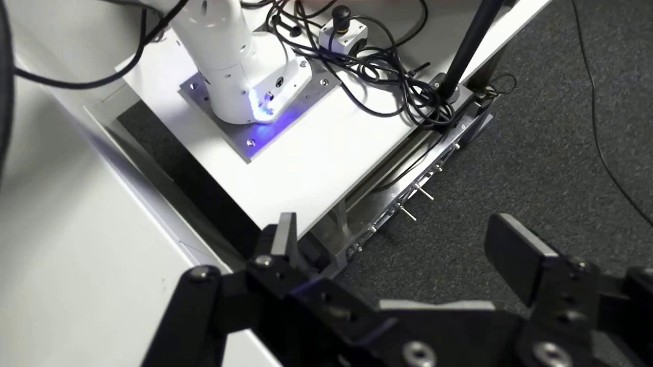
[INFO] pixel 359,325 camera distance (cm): 8.0
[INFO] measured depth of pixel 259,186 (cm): 67.6
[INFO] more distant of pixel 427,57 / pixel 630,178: pixel 630,178
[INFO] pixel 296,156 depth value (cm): 69.5
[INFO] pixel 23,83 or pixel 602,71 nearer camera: pixel 23,83
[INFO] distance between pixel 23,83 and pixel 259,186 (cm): 45.8
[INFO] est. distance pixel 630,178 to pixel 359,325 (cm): 190.4
